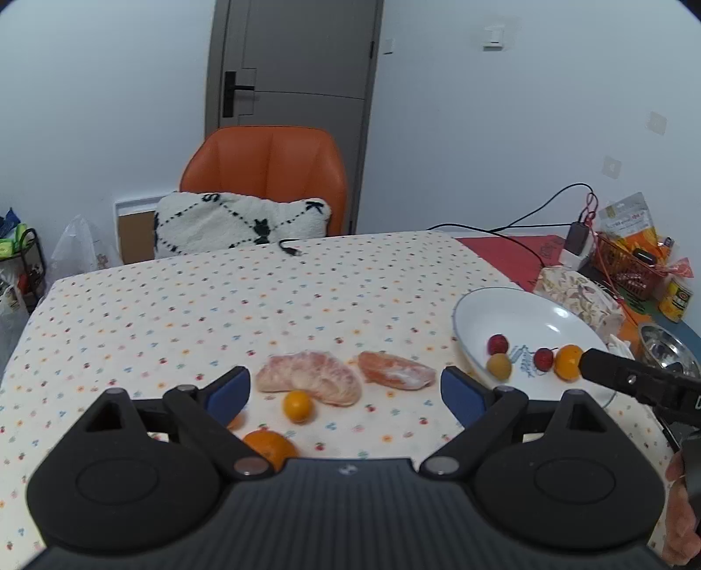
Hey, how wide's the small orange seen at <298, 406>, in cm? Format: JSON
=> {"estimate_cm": 2.5}
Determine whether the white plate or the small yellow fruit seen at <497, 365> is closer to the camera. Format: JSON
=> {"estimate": "small yellow fruit"}
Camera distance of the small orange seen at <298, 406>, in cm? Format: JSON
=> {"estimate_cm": 23.3}
